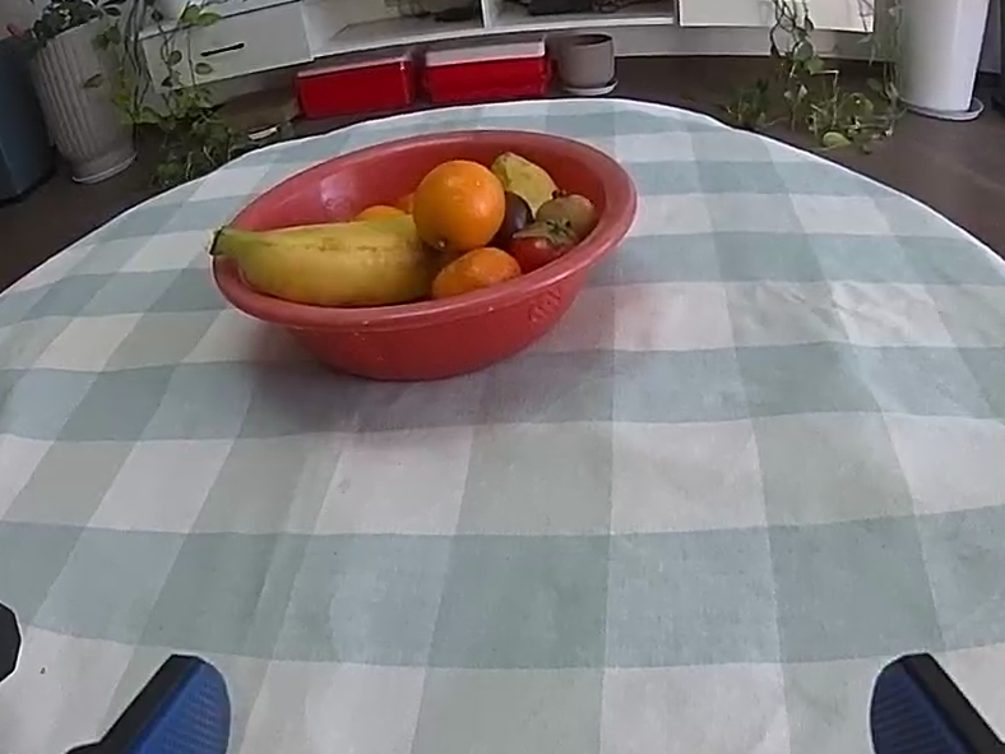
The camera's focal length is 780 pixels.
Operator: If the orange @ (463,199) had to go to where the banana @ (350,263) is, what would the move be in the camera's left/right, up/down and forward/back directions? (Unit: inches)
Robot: 1.7 left, then 1.0 down, then 0.2 back
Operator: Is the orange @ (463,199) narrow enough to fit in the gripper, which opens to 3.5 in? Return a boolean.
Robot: True
